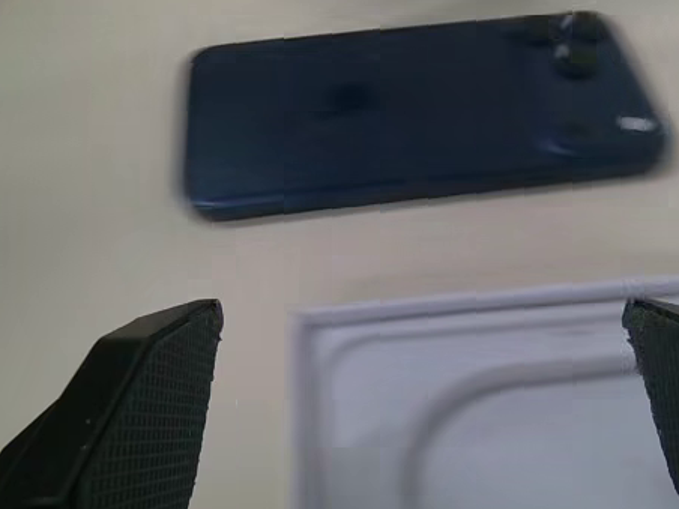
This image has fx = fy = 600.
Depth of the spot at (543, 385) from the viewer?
14.4 cm.
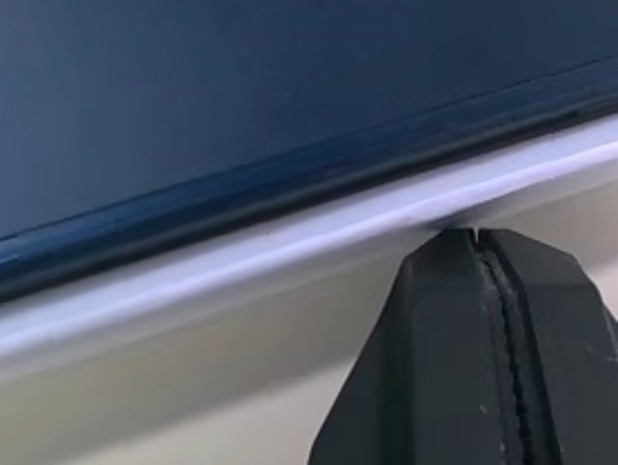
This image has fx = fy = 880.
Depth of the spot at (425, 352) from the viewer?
6.9 cm.
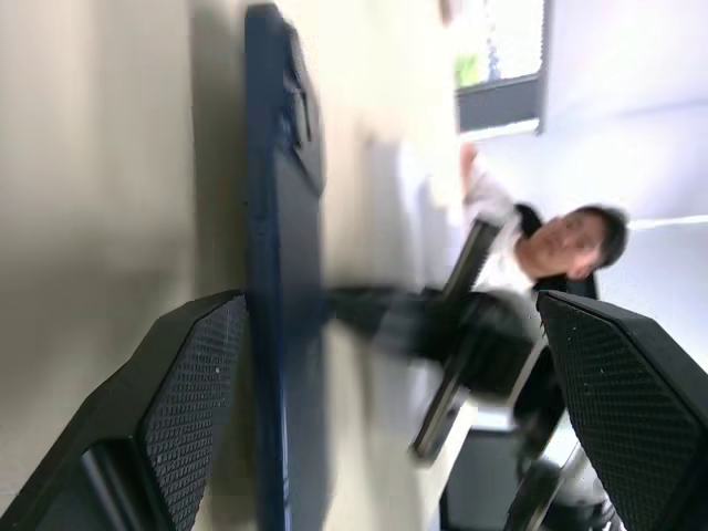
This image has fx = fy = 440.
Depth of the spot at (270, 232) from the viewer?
11.2 cm.
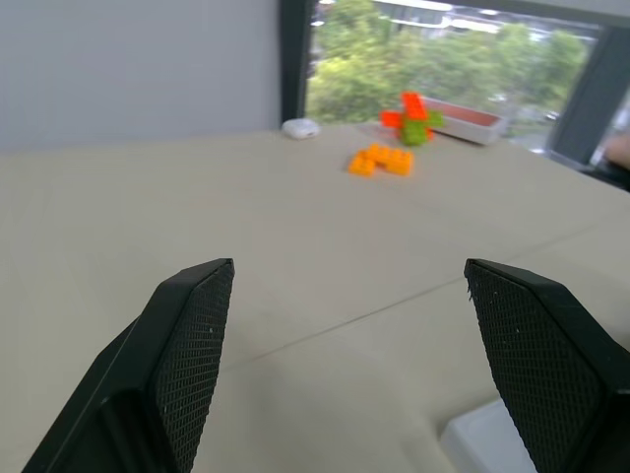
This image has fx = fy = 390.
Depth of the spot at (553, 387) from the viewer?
6.7 cm.
